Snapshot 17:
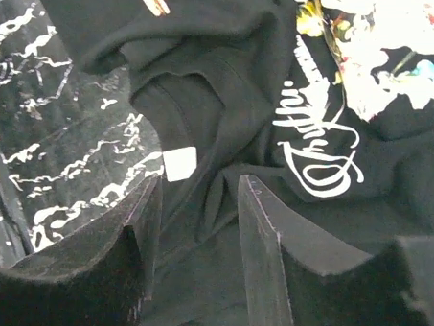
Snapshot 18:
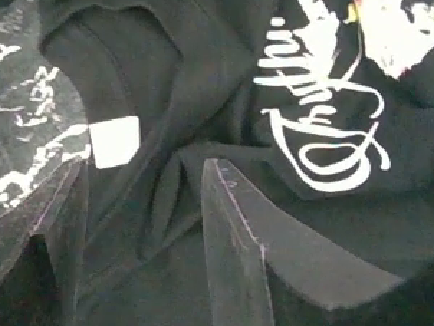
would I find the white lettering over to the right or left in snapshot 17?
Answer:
Right
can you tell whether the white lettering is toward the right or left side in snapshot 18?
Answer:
Right
